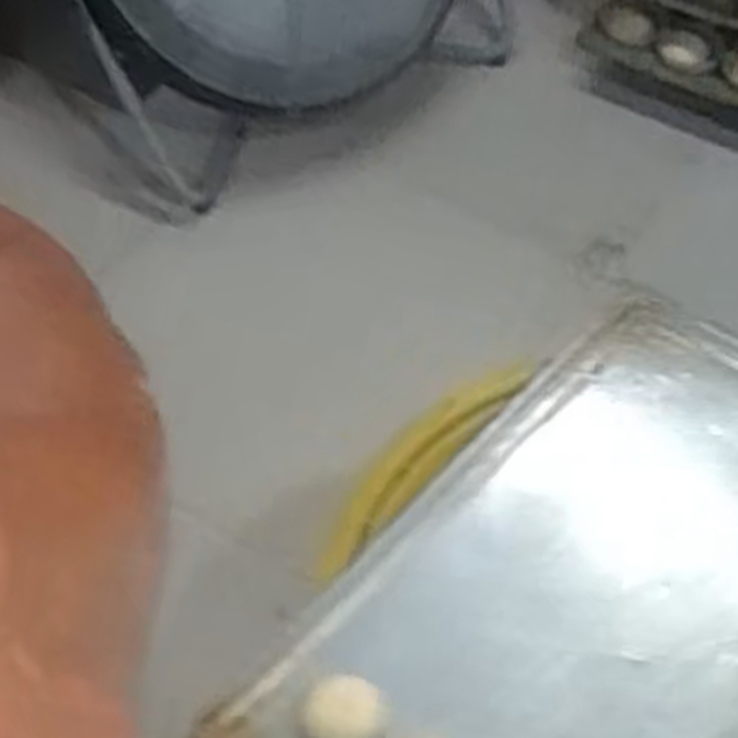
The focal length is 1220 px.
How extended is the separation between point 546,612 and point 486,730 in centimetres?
8.3

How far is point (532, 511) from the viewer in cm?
79.7

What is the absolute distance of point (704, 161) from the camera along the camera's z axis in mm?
1638

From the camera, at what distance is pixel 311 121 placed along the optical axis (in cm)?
171.3

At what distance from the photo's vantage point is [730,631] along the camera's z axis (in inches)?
28.30

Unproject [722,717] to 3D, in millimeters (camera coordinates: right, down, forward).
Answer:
(211, 209, 698)

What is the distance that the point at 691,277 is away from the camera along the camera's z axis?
1.587 meters

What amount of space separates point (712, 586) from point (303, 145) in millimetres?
1109

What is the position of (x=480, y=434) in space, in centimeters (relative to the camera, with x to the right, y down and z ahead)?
(7.9, 4.7, 86.4)

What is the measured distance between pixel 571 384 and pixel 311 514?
0.592 metres

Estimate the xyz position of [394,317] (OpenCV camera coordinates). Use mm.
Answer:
(40, -70, 1799)

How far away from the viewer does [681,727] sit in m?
0.701

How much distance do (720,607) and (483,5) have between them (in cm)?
131.1

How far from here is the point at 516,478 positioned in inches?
32.34

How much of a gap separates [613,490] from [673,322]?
15.4cm

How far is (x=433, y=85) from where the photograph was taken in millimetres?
1713

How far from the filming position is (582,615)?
0.748 metres
